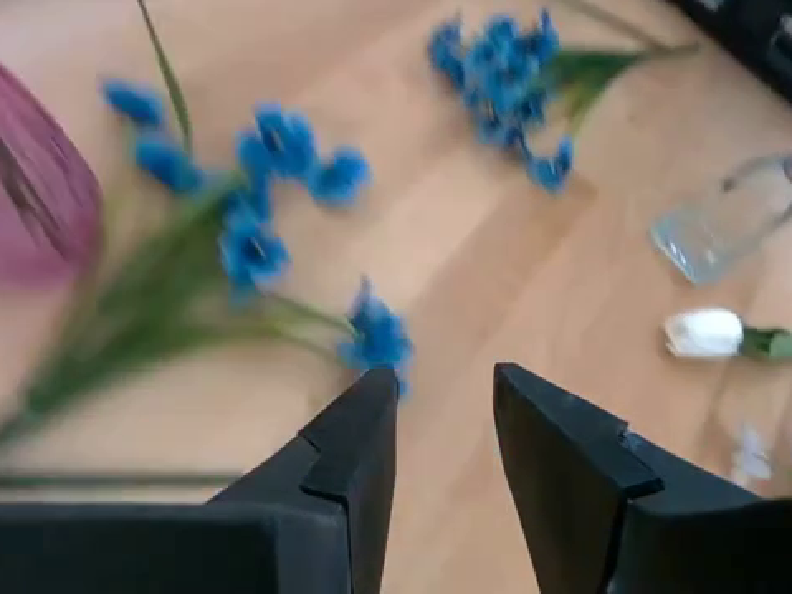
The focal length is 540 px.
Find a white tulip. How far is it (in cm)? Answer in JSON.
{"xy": [705, 330], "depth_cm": 33.2}
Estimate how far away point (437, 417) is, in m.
0.28
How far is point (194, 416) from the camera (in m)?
0.24
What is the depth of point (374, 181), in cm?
33.0
